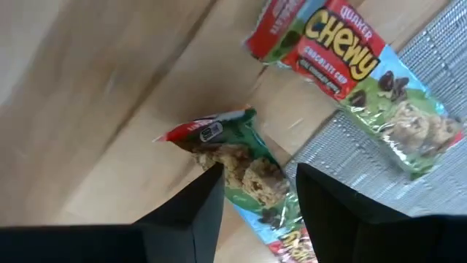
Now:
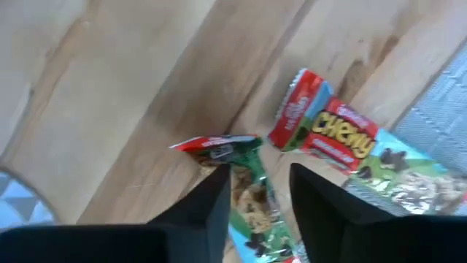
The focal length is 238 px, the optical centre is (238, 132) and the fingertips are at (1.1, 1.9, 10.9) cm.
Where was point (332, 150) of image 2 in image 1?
[324, 64]
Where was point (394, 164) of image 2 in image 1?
[392, 92]
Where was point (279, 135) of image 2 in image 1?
[261, 41]
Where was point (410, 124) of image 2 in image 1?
[416, 50]
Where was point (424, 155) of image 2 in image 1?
[424, 86]
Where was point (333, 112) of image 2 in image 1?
[335, 12]
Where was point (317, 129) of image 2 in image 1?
[311, 34]
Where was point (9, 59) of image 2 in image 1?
out of view
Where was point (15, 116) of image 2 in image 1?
out of view
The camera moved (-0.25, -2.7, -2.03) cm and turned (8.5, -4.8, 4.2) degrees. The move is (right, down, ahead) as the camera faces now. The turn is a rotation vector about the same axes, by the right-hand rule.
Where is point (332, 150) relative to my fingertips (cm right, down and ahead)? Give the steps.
Match in image 1: (324, 64)
Lens distortion: small
Corrected for the turn = (324, 64) rotated by (-8.5, 4.8, -4.2) degrees = (340, 93)
Disparity in y = 93 - 150 = -57 px
Pixels from centre = 93 - 132 = -39 px
Depth = (focal length * move down - pixels from centre * move ahead) / disparity = (238 * (-2.7) - (-39) * (-2.03)) / (-57) = (-642.6 - 79.17) / (-57) = -721.77 / (-57) = 12.7 cm
Right of the camera = (x - centre x) * depth / focal length = (332 - 238) * 12.7 / 238 = 5.0 cm
Down from the camera = (y - centre y) * depth / focal length = (150 - 132) * 12.7 / 238 = 1.0 cm
From the fingertips = (right, down, depth) - fingertips = (5.0, 1.0, 12.7) - (1.1, 1.9, 10.9) = (3.9, -0.9, 1.8) cm
Between the fingers? no
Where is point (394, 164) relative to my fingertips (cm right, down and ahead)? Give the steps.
Match in image 1: (392, 92)
Lens distortion: small
Corrected for the turn = (392, 92) rotated by (-8.5, 4.8, -4.2) degrees = (417, 114)
Disparity in y = 114 - 164 = -50 px
Pixels from centre = 114 - 132 = -18 px
Depth = (focal length * move down - pixels from centre * move ahead) / disparity = (238 * (-2.7) - (-18) * (-2.03)) / (-50) = (-642.6 - 36.54) / (-50) = -679.14 / (-50) = 13.6 cm
Right of the camera = (x - centre x) * depth / focal length = (394 - 238) * 13.6 / 238 = 8.9 cm
Down from the camera = (y - centre y) * depth / focal length = (164 - 132) * 13.6 / 238 = 1.8 cm
From the fingertips = (right, down, depth) - fingertips = (8.9, 1.8, 13.6) - (1.1, 1.9, 10.9) = (7.8, -0.1, 2.7) cm
Between the fingers? no
